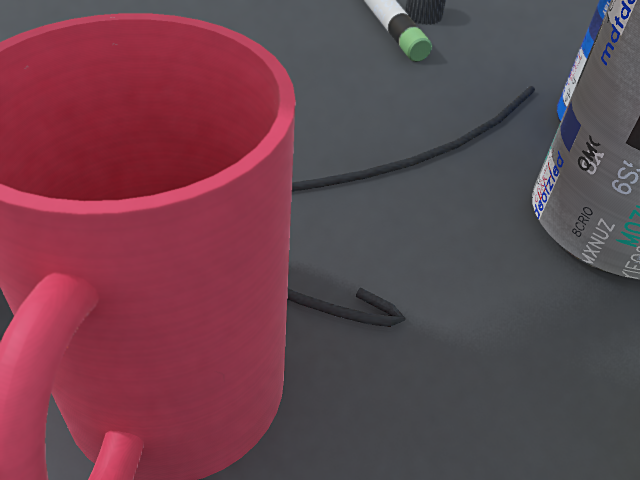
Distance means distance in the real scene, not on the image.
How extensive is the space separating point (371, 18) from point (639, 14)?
21.7 cm

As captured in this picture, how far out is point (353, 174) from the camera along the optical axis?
10.62 inches

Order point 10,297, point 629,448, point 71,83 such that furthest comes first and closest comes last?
point 629,448 > point 71,83 > point 10,297

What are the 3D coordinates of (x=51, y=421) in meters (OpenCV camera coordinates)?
(-0.081, 0.055, 0.186)

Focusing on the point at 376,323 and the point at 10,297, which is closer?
the point at 10,297

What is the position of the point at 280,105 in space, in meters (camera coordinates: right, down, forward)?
(-0.008, -0.027, 0.123)

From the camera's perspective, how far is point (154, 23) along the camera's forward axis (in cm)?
14.5

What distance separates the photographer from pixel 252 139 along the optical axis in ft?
0.510

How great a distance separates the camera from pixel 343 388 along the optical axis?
0.657 feet

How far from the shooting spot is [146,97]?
0.159 metres

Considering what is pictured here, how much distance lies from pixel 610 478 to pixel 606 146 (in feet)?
0.351

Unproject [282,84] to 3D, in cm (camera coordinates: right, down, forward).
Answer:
(-0.8, -3.2, 12.9)

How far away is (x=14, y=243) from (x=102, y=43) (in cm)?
6.1

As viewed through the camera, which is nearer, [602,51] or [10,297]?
[10,297]

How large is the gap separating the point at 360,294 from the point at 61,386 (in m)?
0.110

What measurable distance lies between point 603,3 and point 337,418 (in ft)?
0.696

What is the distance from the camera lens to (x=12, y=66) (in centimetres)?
13.5

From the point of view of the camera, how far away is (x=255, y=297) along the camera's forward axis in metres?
0.136

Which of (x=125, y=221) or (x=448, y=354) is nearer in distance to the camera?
(x=125, y=221)

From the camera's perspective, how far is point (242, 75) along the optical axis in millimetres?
145

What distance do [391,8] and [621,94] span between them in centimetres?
19.3

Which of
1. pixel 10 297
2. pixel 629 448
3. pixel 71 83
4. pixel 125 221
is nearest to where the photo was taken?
pixel 125 221

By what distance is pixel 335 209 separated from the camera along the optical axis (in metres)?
0.259
